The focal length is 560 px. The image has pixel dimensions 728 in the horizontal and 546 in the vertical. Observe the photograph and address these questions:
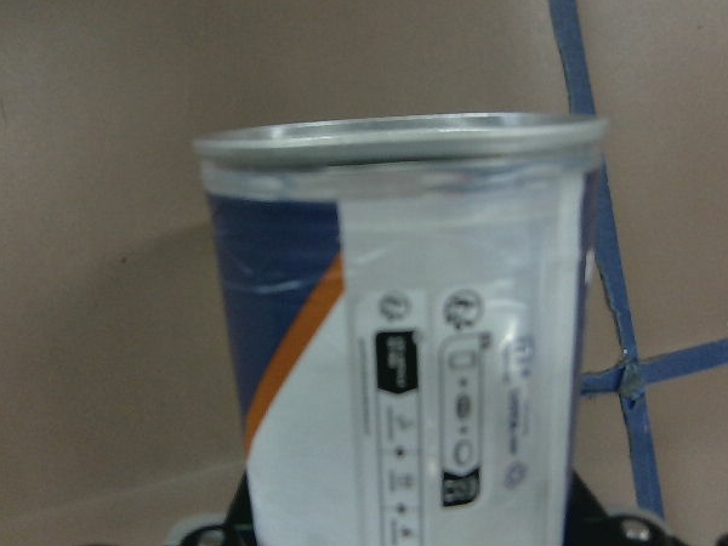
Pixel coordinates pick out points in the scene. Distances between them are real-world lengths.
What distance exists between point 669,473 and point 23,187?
0.245 m

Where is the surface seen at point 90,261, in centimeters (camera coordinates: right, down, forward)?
(-8.5, -0.4, 17.3)

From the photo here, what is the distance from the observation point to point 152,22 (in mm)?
172

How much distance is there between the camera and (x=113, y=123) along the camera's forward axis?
0.564ft

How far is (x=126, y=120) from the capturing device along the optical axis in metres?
0.172

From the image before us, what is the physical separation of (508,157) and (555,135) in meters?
0.037

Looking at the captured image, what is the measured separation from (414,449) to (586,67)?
154 millimetres

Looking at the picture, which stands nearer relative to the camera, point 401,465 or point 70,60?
point 401,465

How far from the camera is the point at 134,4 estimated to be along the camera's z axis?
0.559 ft

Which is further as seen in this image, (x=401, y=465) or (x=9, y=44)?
(x=9, y=44)

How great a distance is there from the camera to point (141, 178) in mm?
174

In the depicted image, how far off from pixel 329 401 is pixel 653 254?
15.2 centimetres

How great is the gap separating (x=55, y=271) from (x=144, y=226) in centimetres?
3.0

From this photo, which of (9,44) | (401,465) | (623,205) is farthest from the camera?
(623,205)

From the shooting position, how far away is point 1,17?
6.48 inches

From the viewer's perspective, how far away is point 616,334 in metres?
0.205

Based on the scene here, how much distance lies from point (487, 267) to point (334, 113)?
0.089 meters

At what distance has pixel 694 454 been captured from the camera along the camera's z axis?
21.4 cm

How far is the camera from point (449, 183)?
11.5 cm

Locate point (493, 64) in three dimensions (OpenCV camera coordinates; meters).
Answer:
(0.044, -0.071, 0.191)

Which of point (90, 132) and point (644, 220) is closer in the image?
point (90, 132)

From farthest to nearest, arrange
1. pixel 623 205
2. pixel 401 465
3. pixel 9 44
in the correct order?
pixel 623 205 → pixel 9 44 → pixel 401 465

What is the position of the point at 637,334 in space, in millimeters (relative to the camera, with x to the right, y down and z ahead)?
(101, 23, 207)
